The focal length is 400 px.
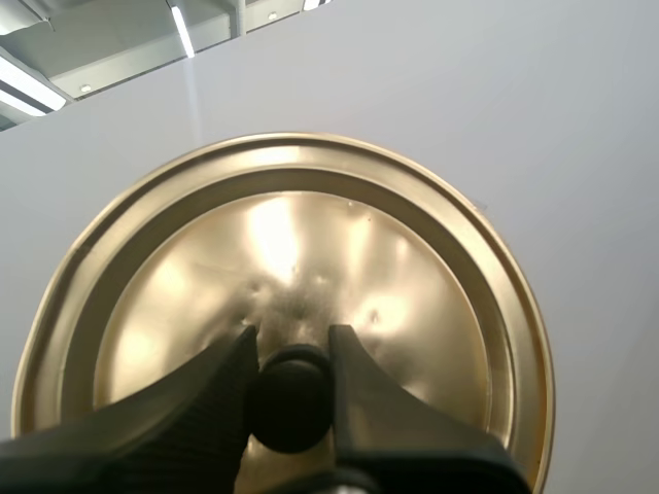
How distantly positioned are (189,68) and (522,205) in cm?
30.5

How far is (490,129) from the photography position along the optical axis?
1.112 ft

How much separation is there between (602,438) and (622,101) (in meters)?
0.28

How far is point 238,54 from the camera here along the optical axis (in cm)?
35.3

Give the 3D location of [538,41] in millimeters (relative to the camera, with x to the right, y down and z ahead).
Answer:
(183, -180, 358)

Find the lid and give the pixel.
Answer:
(308,226)

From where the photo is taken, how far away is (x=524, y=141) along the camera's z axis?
13.27 inches

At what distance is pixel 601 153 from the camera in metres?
0.34

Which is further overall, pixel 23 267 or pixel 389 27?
pixel 389 27

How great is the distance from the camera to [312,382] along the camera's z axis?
112mm

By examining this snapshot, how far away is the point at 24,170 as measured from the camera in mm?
327

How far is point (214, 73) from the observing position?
1.144ft

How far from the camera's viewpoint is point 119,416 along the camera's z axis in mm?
68

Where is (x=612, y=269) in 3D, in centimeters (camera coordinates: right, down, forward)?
(21.8, 2.2, 31.2)

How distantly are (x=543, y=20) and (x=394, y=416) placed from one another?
1.368 feet

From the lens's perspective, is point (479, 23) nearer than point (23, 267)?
No

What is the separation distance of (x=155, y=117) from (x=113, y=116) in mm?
36
